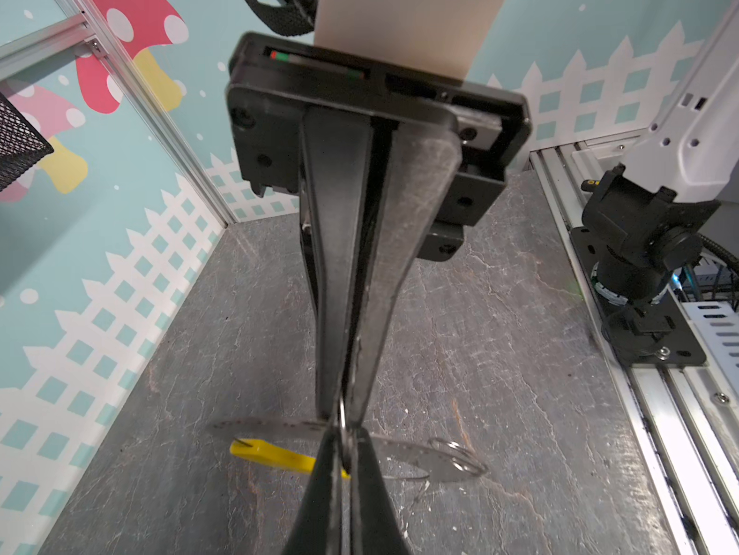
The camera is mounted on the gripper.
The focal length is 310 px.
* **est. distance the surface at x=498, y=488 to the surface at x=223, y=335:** 0.460 m
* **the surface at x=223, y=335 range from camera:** 0.550 m
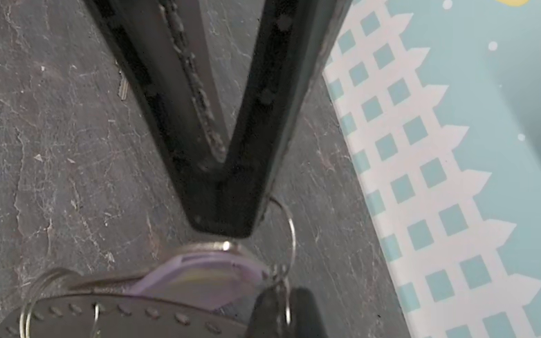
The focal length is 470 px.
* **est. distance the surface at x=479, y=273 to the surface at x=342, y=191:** 0.185 m
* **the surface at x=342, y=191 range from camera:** 0.630 m
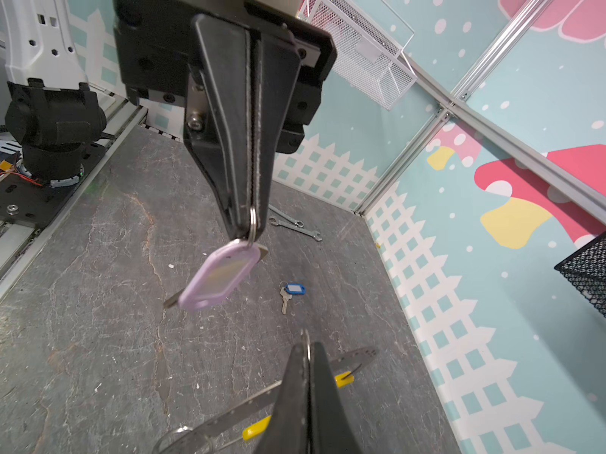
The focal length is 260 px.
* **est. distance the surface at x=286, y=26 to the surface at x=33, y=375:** 0.379 m
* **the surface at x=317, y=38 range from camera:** 0.131 m
